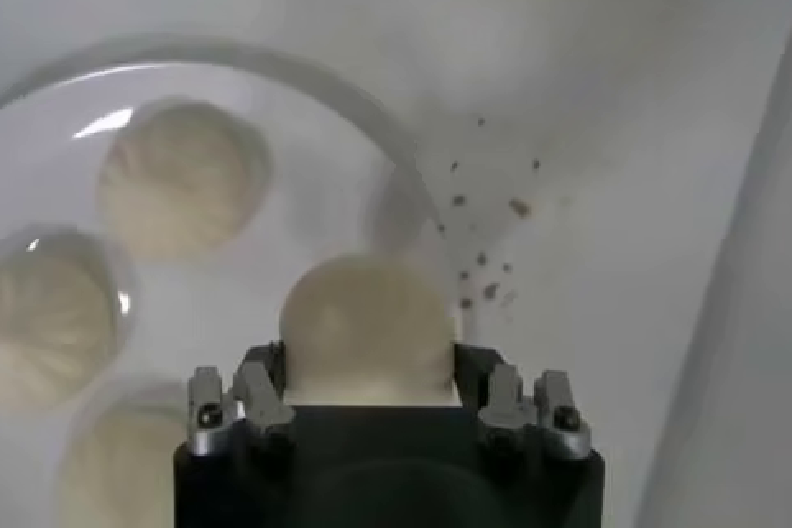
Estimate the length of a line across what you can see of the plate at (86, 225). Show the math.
True size ~ 18.0 cm
Opposite edges: (16, 99), (181, 395)
Size in the image = sqrt((181 - 16)**2 + (395 - 99)**2) = 339 px
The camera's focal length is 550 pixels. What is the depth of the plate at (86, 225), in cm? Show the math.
Distance from the camera = focal length * true size / size in the image = 550 * 18.0 / 339 = 29.2 cm
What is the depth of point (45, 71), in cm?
30.0
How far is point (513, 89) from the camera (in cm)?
34.6
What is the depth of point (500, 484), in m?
0.137
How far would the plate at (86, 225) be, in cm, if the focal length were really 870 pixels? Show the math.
Distance from the camera = focal length * true size / size in the image = 870 * 18.0 / 339 = 46.2 cm
